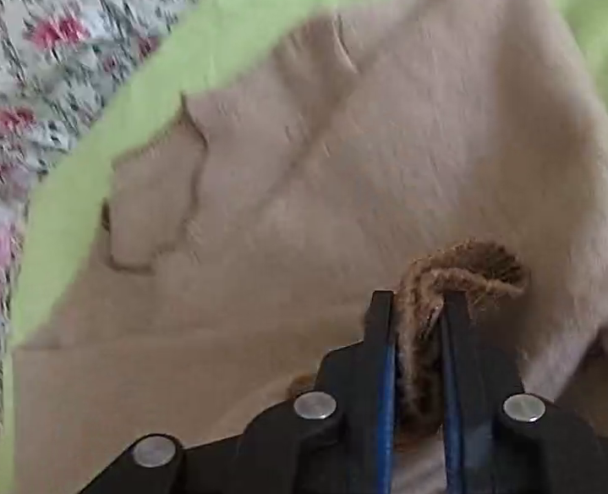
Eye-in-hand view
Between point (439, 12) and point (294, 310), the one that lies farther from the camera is point (294, 310).
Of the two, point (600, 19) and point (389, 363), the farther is point (600, 19).
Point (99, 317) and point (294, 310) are 19.4 centimeters apart.
